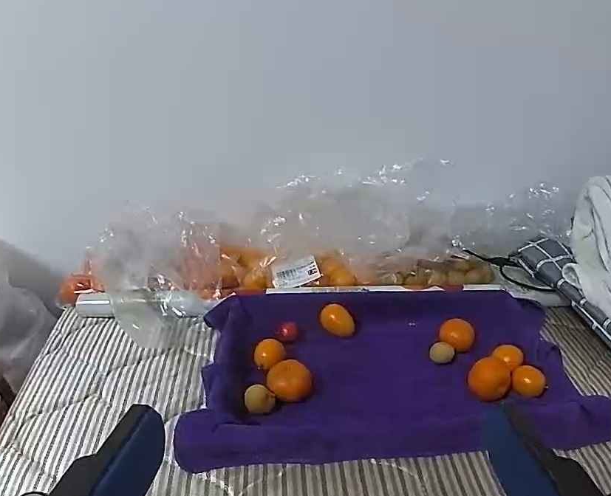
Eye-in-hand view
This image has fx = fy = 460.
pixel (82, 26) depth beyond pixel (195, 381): 7cm.
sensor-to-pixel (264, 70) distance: 56cm.
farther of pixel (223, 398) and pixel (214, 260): Pixel (214, 260).
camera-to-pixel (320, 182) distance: 61cm.
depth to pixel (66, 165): 59cm.
